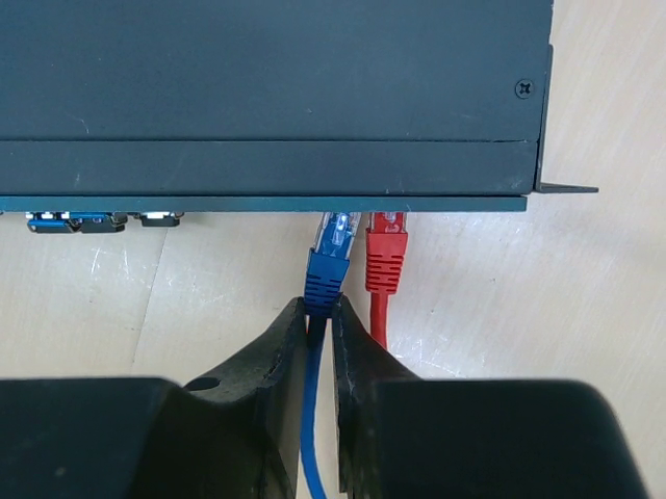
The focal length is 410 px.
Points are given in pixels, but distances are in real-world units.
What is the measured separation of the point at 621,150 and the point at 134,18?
191mm

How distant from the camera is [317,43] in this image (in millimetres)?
120

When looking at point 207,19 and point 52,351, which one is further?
point 52,351

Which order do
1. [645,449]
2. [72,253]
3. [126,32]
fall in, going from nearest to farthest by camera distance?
[126,32] → [72,253] → [645,449]

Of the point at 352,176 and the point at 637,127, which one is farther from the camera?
the point at 637,127

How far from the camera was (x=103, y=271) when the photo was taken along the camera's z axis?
0.174m

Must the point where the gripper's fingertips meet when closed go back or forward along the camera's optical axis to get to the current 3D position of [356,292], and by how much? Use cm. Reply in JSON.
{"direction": "forward", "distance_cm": 3.2}

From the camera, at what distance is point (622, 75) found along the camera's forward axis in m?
0.168

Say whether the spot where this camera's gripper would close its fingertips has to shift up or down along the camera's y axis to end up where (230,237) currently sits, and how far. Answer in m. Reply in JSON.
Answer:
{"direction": "up", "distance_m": 0.026}

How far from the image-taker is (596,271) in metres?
0.185

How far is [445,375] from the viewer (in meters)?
0.192

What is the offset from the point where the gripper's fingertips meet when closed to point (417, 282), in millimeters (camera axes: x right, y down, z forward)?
(42, -6, 33)

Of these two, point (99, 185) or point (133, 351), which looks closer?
point (99, 185)

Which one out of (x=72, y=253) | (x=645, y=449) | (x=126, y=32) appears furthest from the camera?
(x=645, y=449)

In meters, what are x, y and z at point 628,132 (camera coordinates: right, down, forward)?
(0.124, -0.051, 0.173)

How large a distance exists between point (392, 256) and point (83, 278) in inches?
5.17

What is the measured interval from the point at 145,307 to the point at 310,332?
82mm

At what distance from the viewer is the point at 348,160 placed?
0.421ft

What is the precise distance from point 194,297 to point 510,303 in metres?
0.141

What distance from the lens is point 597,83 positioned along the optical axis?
168 millimetres

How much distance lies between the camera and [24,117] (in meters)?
0.121

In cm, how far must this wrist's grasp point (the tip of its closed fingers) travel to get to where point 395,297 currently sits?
4.7

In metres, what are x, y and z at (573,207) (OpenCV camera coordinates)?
(0.104, -0.020, 0.178)

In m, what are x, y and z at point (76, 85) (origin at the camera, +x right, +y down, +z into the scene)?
(-0.076, -0.049, 0.120)

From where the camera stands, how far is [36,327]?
0.583 feet

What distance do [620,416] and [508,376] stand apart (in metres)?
0.063

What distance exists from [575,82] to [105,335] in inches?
8.96
